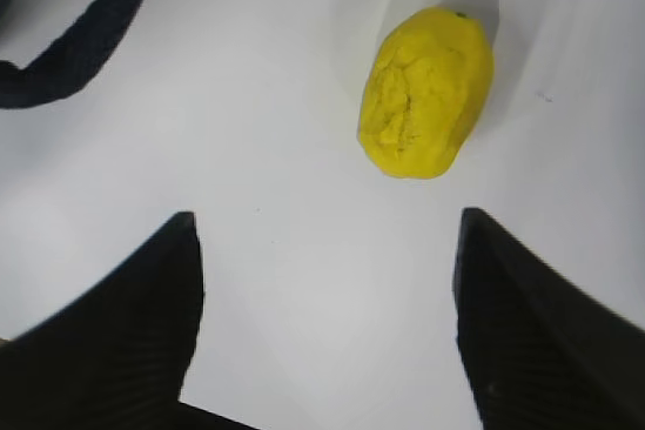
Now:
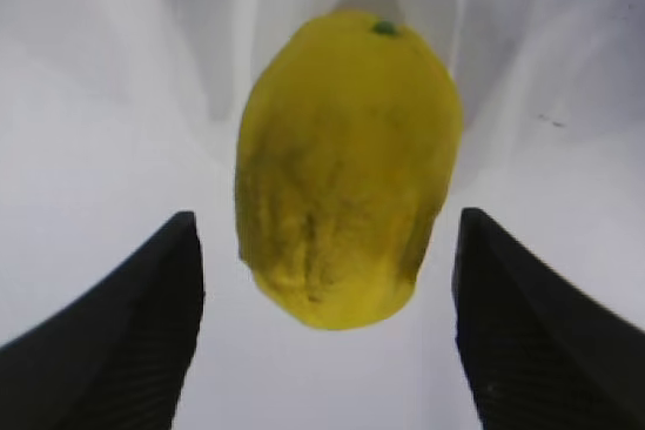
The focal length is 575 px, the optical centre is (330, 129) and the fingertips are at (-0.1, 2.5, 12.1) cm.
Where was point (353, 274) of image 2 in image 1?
[426, 133]
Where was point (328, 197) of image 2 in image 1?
[423, 86]
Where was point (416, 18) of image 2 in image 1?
[477, 16]
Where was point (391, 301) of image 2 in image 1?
[443, 157]
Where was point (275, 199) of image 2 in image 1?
[392, 88]
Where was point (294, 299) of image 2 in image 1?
[388, 150]
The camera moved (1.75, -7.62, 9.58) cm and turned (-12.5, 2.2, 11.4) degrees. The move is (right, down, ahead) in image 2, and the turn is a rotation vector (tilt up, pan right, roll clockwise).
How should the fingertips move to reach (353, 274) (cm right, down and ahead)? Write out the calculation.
Same point in image 1: (426, 133)
Lens distortion: small
Without the rotation = (426, 133) rotated by (12.5, -2.2, -11.4) degrees = (392, -11)
Disparity in y = -11 - 274 = -285 px
Pixels from centre = -11 - 129 = -140 px
Depth = (focal length * move down - pixels from centre * move ahead) / disparity = (575 * (-7.62) - (-140) * 9.58) / (-285) = (-4381.5 - (-1341.2)) / (-285) = -3040.3 / (-285) = 10.7 cm
Right of the camera = (x - centre x) * depth / focal length = (353 - 330) * 10.7 / 575 = 0.4 cm
Down from the camera = (y - centre y) * depth / focal length = (274 - 129) * 10.7 / 575 = 2.7 cm
From the fingertips = (right, down, depth) - fingertips = (0.4, 2.7, 10.7) - (-0.1, 2.5, 12.1) = (0.5, 0.2, -1.4) cm
Would the fingertips close on that exact spot? yes
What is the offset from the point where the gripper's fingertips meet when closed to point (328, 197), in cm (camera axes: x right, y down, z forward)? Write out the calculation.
Same point in image 1: (423, 86)
Lens distortion: small
Without the rotation = (423, 86) rotated by (12.5, -2.2, -11.4) degrees = (381, -59)
Disparity in y = -59 - 197 = -256 px
Pixels from centre = -59 - 129 = -188 px
Depth = (focal length * move down - pixels from centre * move ahead) / disparity = (575 * (-7.62) - (-188) * 9.58) / (-256) = (-4381.5 - (-1801.04)) / (-256) = -2580.46 / (-256) = 10.1 cm
Right of the camera = (x - centre x) * depth / focal length = (328 - 330) * 10.1 / 575 = 0.0 cm
Down from the camera = (y - centre y) * depth / focal length = (197 - 129) * 10.1 / 575 = 1.2 cm
From the fingertips = (right, down, depth) - fingertips = (0.0, 1.2, 10.1) - (-0.1, 2.5, 12.1) = (0.1, -1.3, -2.0) cm
Would the fingertips close on that exact spot? no
